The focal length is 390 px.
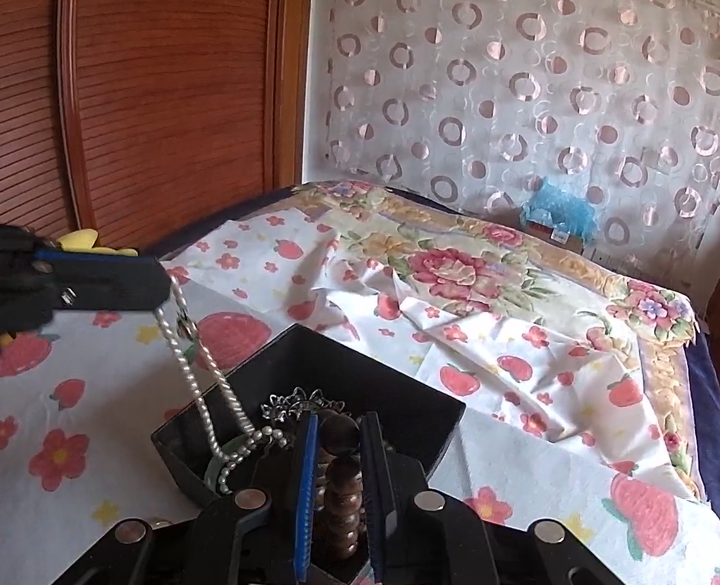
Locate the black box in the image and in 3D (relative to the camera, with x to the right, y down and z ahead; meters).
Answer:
(405, 396), at (0.028, 0.063, 0.231)

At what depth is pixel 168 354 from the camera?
30.6cm

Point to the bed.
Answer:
(25,472)

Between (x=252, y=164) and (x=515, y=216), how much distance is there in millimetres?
1340

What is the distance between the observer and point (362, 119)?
2.038 meters

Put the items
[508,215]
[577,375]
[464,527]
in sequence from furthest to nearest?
[508,215] > [577,375] > [464,527]

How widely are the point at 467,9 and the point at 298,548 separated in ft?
6.917

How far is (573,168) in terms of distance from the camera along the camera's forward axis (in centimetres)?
164.8

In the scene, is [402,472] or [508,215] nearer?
[402,472]

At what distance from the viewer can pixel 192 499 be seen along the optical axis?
0.636 ft

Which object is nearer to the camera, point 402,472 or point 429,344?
point 402,472

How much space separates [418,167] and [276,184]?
3.071ft

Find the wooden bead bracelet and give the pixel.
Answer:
[341,487]

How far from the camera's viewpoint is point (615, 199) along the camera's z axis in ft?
5.166

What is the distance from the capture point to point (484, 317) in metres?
0.839

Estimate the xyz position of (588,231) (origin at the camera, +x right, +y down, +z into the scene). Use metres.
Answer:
(1.088, -0.314, 1.622)

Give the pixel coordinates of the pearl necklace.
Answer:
(202, 411)

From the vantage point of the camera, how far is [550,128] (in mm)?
1611

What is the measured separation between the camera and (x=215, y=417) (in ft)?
0.705

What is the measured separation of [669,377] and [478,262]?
643 mm

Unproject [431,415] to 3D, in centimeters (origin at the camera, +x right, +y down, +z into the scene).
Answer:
(4.3, 7.3, 22.2)
